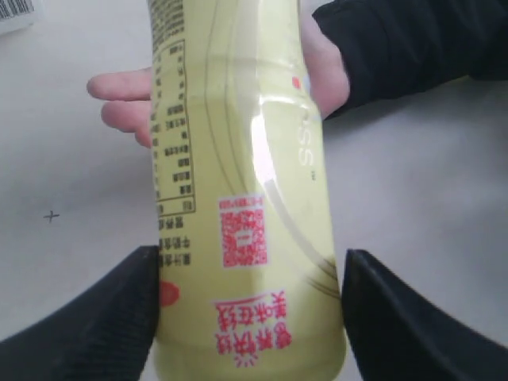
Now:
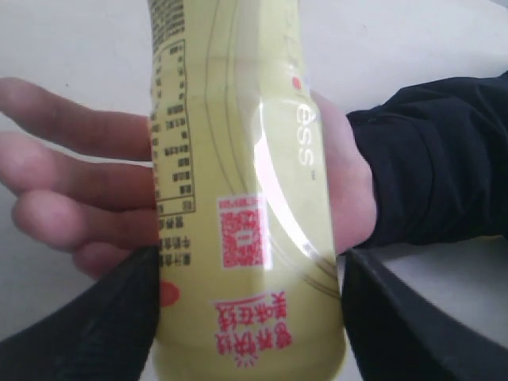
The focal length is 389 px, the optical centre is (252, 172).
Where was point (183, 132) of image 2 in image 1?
moved
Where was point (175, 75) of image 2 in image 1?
moved
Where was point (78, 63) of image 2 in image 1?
[108, 52]
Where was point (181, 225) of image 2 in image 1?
moved
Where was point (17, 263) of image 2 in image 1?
[135, 202]
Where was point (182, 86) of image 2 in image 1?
moved
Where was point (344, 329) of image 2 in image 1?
on the gripper
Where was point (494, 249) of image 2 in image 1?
[468, 87]
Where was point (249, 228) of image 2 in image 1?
moved
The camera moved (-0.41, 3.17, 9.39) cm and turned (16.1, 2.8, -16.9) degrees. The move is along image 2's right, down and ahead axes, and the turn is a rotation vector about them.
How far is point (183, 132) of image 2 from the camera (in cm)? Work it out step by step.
Same point in image 1: it moved, so can't triangulate
Depth by eye ≈ 10.4 cm
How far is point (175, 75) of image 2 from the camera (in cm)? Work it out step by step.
Same point in image 1: it moved, so can't triangulate
Depth by eye ≈ 10.8 cm
